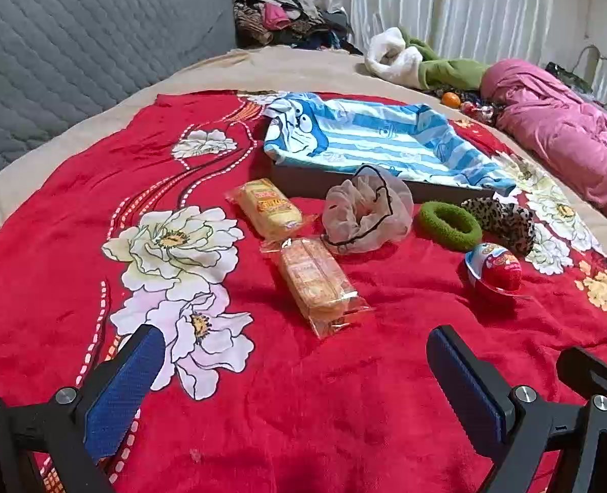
### What's the depth to the surface at (149, 360) (millimetres)? A rough figure will do. Answer in a sentence.
It's 97 mm away.

### What's the depth to the surface at (547, 339) (millimetres)? A rough figure will do. Answer in a sentence.
It's 210 mm away.

### What's the depth to the surface at (449, 338) (millimetres)? A rough figure will do. Answer in a sentence.
It's 98 mm away.

### What's the depth to the surface at (117, 209) (millimetres)? A rough figure will do. Answer in a sentence.
It's 286 mm away.

### What's the depth to the surface at (274, 465) (millimetres)? A rough figure will do. Answer in a sentence.
It's 140 mm away.

### What's the depth to the surface at (357, 379) (millimetres)? A rough figure will do. Answer in a sentence.
It's 184 mm away.

### Distance of the surface at (93, 58) from the lens (millimetres)? A rough figure will do. Tell me briefly.
546 mm or so.

### How far do you reckon the surface at (449, 338) is from the surface at (93, 58) (millimetres)? A rough figure will do. Tell me briefly.
About 880 mm.

